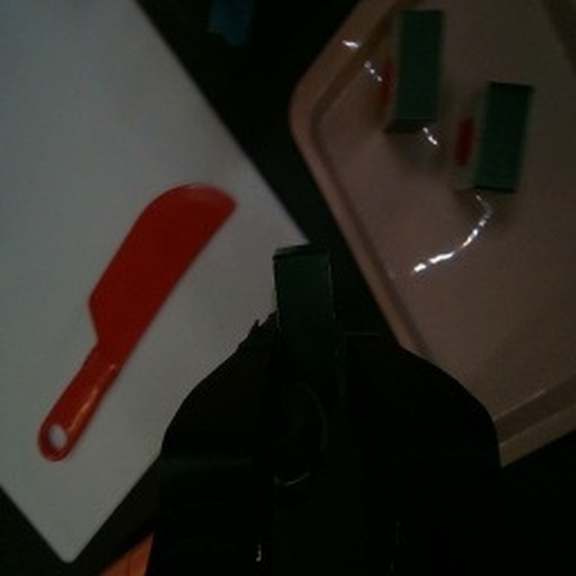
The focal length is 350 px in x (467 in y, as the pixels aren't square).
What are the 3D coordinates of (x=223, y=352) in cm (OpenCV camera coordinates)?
(-4.3, 3.1, 22.9)

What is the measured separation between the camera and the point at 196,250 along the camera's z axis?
0.719 feet

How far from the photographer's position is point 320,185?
0.667 ft

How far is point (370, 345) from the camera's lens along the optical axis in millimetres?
108

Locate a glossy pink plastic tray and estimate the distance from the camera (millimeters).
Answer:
[394, 214], 206 millimeters

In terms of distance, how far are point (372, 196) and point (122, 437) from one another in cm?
20.9

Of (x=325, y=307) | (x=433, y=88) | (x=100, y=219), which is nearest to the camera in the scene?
(x=325, y=307)

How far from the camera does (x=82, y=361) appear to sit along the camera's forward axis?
240mm

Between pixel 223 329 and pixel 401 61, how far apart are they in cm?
15.2

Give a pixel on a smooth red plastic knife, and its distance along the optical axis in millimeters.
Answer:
(140, 300), 228 millimeters

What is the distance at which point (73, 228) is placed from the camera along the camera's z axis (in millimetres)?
224

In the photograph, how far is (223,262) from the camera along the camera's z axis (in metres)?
0.220

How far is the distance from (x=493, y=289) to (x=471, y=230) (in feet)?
0.099

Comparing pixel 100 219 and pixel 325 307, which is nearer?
pixel 325 307

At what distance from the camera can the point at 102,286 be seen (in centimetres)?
22.9

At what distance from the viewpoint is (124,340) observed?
0.766 feet

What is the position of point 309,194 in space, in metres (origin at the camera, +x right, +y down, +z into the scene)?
(0.011, -0.042, 0.208)

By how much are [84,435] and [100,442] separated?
0.039 ft

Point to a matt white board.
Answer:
[91,158]

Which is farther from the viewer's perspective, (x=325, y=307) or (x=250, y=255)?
(x=250, y=255)
